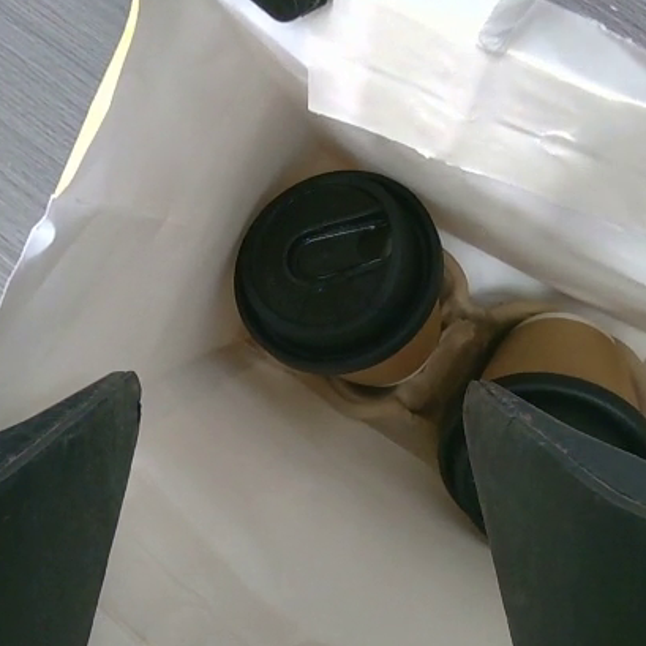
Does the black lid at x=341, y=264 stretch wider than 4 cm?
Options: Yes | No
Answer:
Yes
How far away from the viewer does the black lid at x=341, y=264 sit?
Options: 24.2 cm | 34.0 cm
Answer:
24.2 cm
